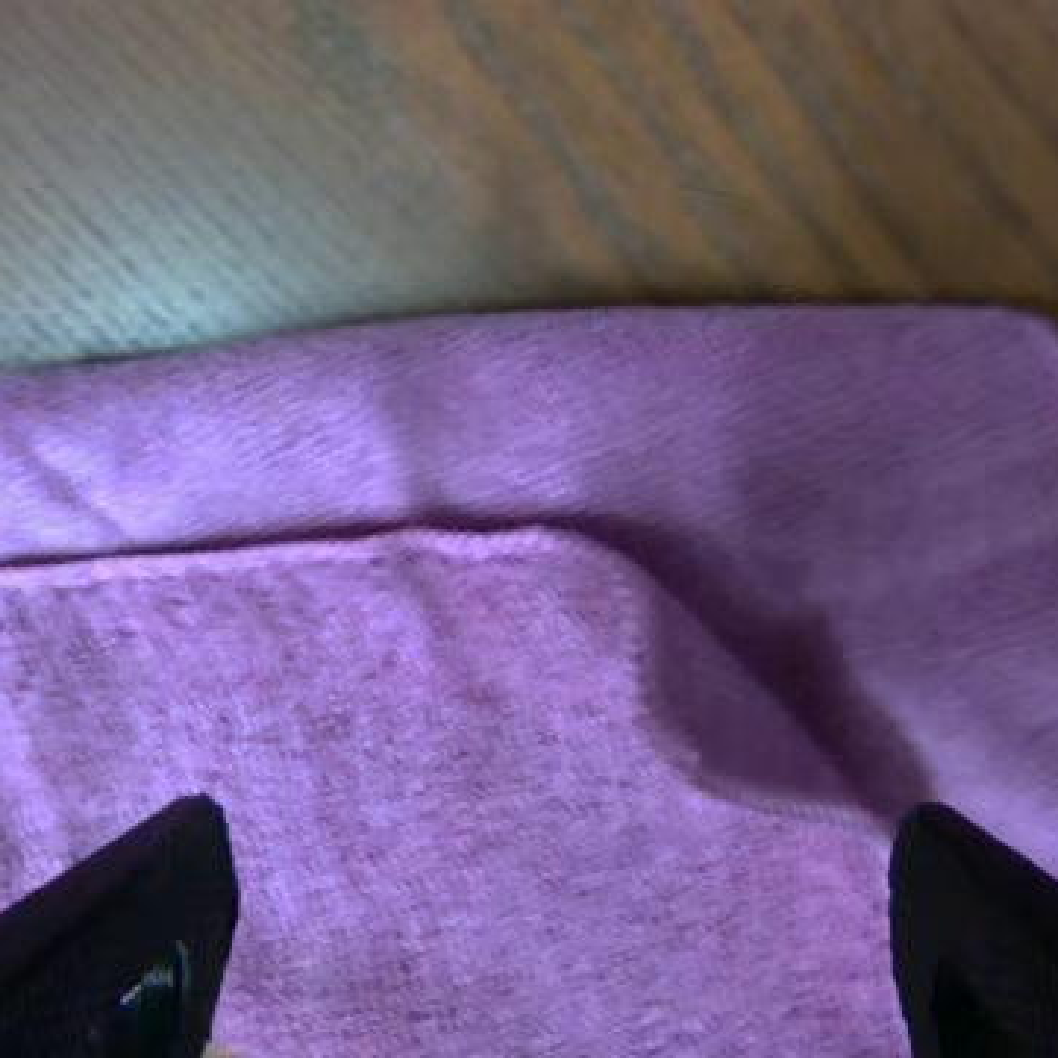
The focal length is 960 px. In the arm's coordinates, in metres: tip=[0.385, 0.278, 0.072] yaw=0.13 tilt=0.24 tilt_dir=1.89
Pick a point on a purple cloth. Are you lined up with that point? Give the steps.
Purple cloth: pixel (571, 598)
Spot straight below the gripper: (574, 644)
Offset right in the picture ~ -0.001 m
Offset up in the picture ~ 0.008 m
Picture right, in the arm's axes = (cos(yaw), sin(yaw)) = (cos(0.13), sin(0.13)) = (0.992, 0.130)
Picture up, in the arm's axes = (-sin(yaw), cos(yaw)) = (-0.130, 0.992)
Move = offset right * picture right + offset up * picture up = -0.001 * (0.992, 0.130) + 0.008 * (-0.130, 0.992) = (-0.002, 0.008) m
New position = tip + move = (0.385, 0.278) + (-0.002, 0.008) = (0.383, 0.286) m
Distance to move = sqrt((-0.002)**2 + 0.008**2) = 0.008 m
Lined up (within 0.02 m)? 0.008 < 0.02, so yes
